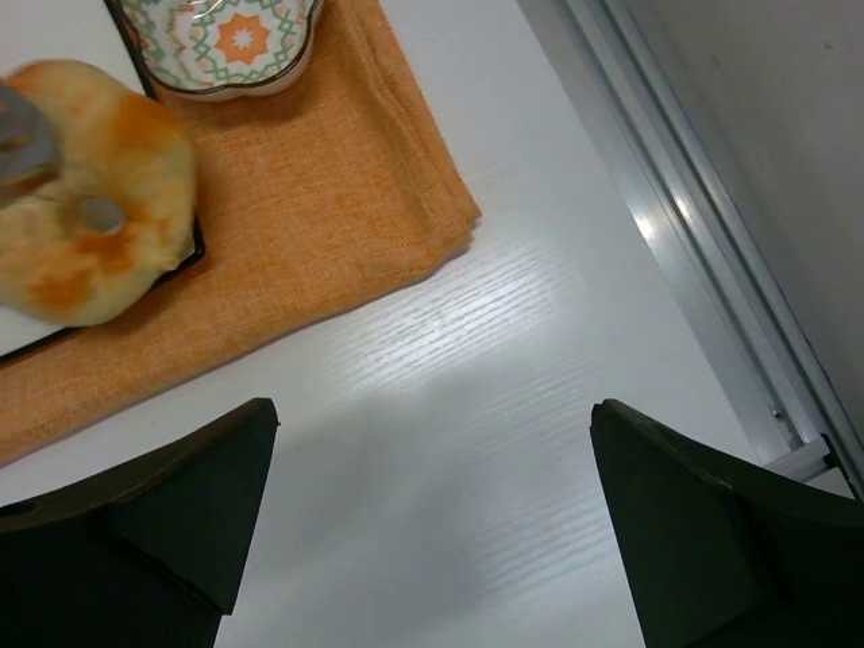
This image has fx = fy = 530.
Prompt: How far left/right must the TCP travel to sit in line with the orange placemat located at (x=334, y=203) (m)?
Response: left 0.051

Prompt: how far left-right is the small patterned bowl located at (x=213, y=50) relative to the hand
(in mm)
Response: left 116

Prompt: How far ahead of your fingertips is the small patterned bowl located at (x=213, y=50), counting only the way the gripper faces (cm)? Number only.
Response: 21.6

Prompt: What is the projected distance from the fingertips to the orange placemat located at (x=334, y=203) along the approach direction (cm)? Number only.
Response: 14.7

